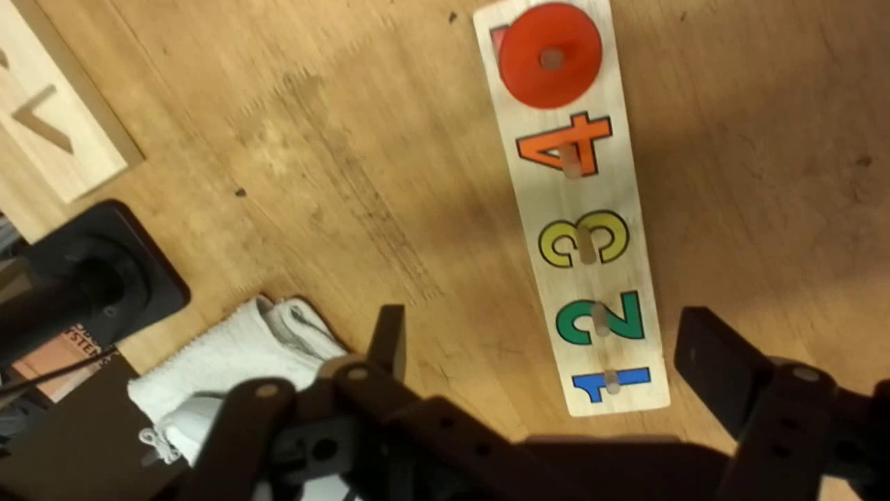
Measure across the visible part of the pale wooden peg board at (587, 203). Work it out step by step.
Real size ≈ 5.5 cm
Edges: (521, 214), (638, 195)
Size in the image = sqrt((638 - 521)^2 + (214 - 195)^2) = 119 px
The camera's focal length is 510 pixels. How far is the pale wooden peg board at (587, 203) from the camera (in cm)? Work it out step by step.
Depth = focal length * real size / size in the image = 510 * 5.5 / 119 = 23.6 cm
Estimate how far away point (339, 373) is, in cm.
11.4
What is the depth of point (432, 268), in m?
0.273
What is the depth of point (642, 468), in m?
0.089
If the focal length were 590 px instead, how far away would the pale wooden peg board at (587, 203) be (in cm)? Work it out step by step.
Depth = focal length * real size / size in the image = 590 * 5.5 / 119 = 27.3 cm
